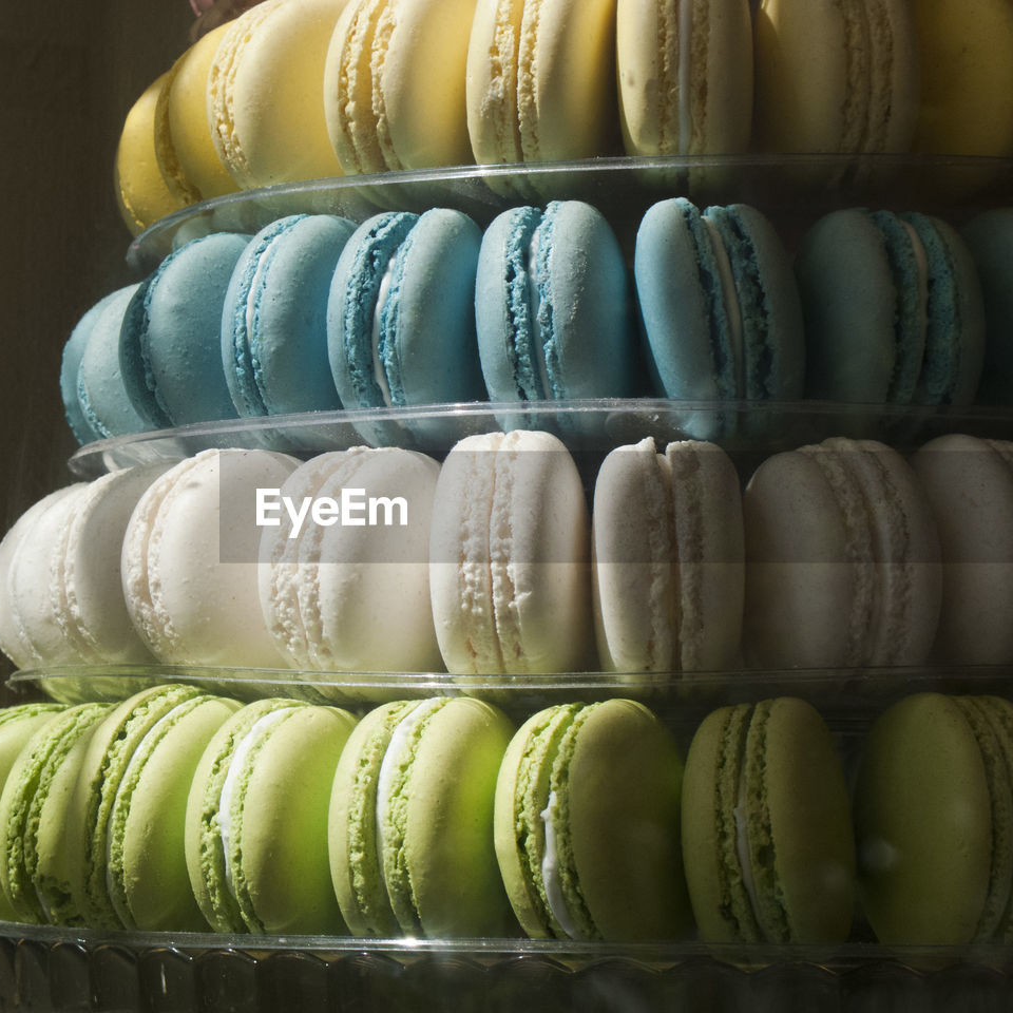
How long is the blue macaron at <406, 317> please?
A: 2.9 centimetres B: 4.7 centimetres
B

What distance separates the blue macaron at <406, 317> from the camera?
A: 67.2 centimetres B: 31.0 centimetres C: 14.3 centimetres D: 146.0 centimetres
B

